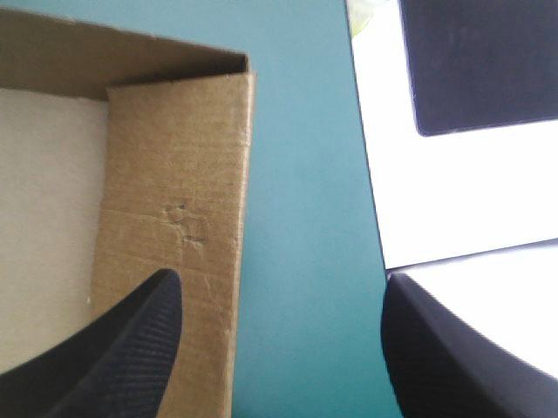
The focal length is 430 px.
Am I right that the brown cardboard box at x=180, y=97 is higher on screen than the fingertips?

yes

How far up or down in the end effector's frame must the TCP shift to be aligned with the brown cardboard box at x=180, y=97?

up by 40 millimeters

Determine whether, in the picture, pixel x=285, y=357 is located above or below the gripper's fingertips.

below

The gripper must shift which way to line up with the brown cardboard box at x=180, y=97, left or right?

left

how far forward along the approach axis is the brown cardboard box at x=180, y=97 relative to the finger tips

110 millimeters

